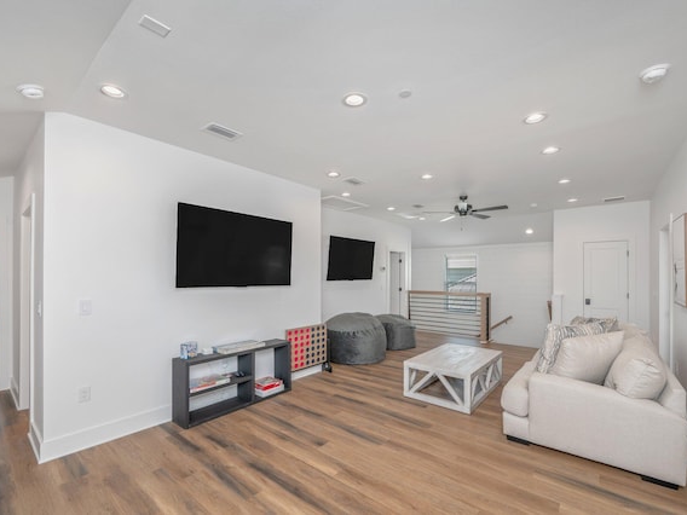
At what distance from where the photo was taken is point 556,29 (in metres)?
1.82

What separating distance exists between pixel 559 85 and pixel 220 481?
3539mm

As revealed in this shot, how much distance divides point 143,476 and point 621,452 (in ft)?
11.2

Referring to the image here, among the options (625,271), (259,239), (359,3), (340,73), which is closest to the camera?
(359,3)

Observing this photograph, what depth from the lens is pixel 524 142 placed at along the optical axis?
3.38m

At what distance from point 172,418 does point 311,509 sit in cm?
192

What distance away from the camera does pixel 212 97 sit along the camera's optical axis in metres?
2.51

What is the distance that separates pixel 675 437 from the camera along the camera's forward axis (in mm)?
2374

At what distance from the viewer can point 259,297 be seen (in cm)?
435

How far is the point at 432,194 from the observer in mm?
5495

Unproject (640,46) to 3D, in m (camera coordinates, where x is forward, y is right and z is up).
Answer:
(1.97, 1.62, 1.15)

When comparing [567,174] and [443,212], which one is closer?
[567,174]

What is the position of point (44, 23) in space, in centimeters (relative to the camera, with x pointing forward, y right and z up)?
(164, -143, 112)

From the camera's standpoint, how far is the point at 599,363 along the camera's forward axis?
9.66 feet

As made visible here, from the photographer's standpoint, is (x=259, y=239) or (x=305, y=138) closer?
(x=305, y=138)

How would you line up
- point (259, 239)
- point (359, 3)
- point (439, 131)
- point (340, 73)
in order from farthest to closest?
1. point (259, 239)
2. point (439, 131)
3. point (340, 73)
4. point (359, 3)

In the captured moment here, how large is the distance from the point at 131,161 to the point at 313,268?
8.83 feet

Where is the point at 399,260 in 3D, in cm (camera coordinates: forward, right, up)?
(893, 141, -8)

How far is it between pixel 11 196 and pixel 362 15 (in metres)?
5.06

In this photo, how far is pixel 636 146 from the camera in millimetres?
3547

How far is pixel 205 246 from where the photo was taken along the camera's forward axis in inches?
141

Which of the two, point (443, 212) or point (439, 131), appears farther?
point (443, 212)

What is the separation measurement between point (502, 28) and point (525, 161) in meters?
2.46
